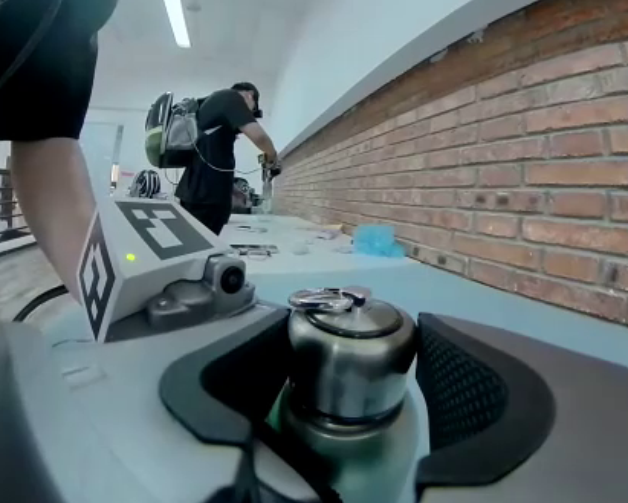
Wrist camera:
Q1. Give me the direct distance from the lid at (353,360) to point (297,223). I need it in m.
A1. approx. 1.340 m

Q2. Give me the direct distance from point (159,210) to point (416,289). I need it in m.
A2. approx. 0.464 m

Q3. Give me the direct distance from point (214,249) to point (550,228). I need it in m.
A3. approx. 0.526 m

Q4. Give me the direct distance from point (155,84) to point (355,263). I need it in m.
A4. approx. 4.086 m

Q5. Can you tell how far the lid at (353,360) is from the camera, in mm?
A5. approx. 77 mm

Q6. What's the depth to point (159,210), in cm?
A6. approx. 15.2 cm

